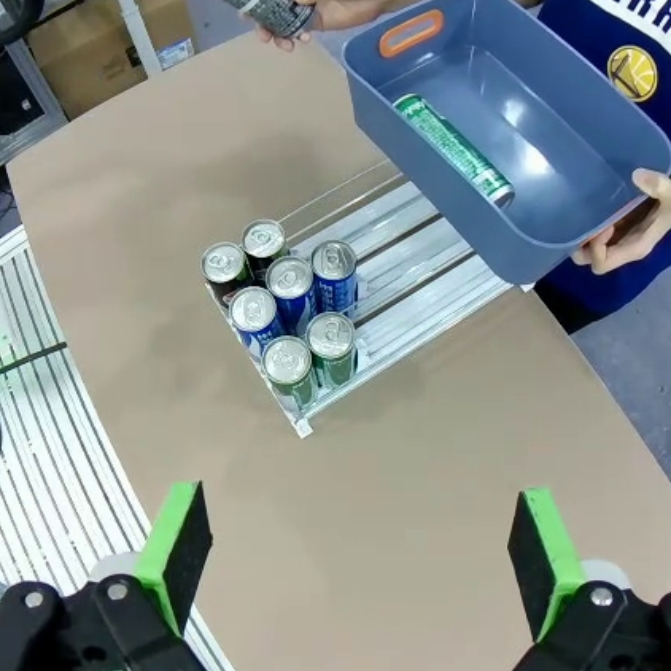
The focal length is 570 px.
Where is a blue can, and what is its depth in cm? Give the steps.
Position in the image: (336, 261)
Opposite edges: (315, 278), (356, 278)
Apparent size = 356 − 315 = 41 px
True size ≈ 4.6 cm
Depth = focal length × true size ÷ apparent size = 570 × 4.6 ÷ 41 = 64.0 cm
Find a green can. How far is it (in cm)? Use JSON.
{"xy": [438, 131], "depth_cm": 49.6}
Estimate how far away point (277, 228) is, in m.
0.661
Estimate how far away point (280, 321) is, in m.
0.644
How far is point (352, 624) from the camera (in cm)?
62.5
